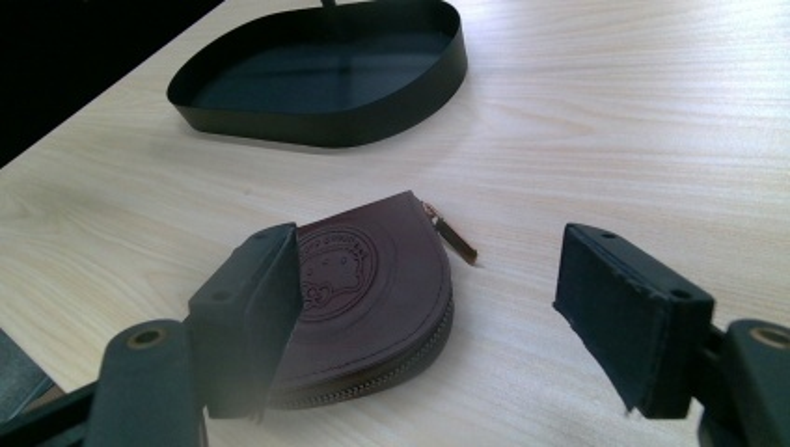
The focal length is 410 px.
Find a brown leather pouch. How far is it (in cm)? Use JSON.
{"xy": [371, 332], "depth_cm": 15.3}
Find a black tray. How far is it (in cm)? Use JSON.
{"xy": [326, 77], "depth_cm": 35.4}
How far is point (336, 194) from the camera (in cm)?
25.2
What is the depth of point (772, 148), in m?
0.18
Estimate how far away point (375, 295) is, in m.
0.16
